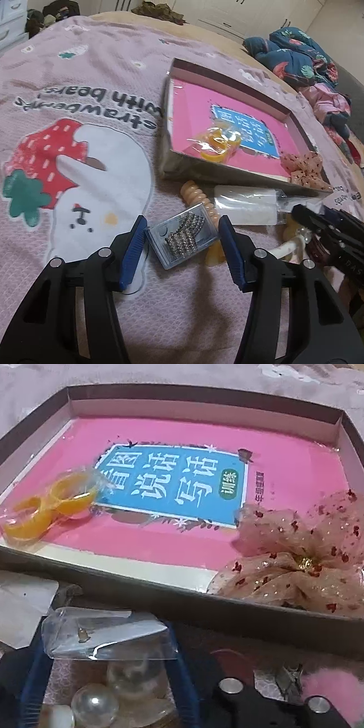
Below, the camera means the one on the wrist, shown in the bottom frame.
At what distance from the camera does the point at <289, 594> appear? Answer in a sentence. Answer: The point at <289, 594> is at a depth of 5.8 in.
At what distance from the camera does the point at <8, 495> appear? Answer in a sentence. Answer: The point at <8, 495> is at a depth of 9.1 in.
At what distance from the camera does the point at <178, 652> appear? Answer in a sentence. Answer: The point at <178, 652> is at a depth of 3.9 in.
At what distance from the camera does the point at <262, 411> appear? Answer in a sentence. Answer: The point at <262, 411> is at a depth of 11.1 in.
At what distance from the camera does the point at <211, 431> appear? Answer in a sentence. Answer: The point at <211, 431> is at a depth of 11.4 in.
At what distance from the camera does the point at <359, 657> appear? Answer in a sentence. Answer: The point at <359, 657> is at a depth of 5.6 in.
